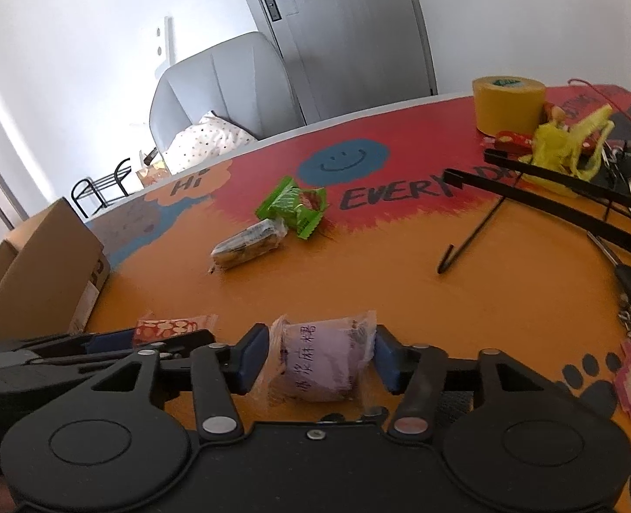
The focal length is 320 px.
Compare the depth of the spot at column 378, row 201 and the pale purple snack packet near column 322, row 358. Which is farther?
the spot at column 378, row 201
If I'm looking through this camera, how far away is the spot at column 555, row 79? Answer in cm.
roughly 56.6 centimeters
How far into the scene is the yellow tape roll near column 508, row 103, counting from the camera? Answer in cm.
roughly 23.9 centimeters
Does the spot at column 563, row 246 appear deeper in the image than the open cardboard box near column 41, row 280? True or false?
false
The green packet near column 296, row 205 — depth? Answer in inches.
roughly 9.5 inches
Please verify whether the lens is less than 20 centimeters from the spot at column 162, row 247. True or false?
false
